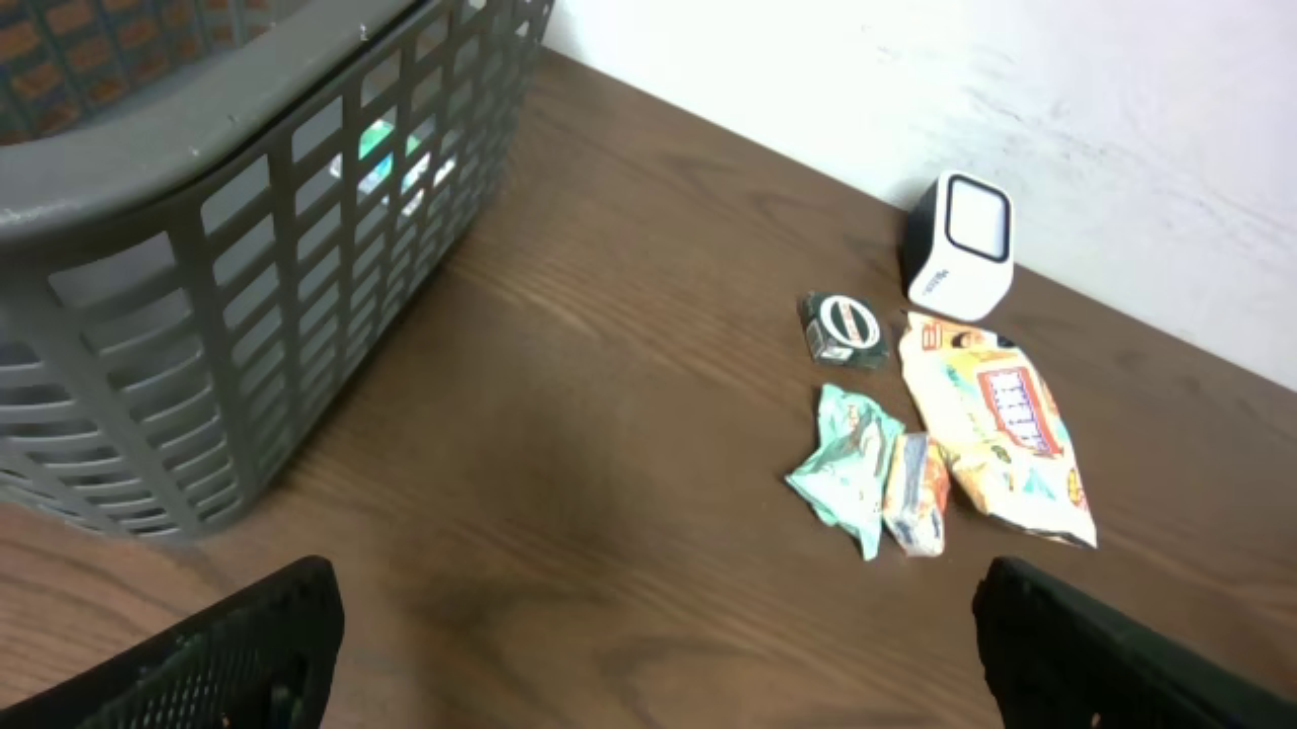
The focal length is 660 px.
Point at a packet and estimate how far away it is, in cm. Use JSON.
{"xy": [979, 391], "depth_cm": 55.2}
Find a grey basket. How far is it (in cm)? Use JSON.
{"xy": [223, 246], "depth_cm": 17.4}
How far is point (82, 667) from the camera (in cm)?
28.7
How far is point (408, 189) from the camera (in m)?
0.298
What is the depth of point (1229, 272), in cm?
70.9
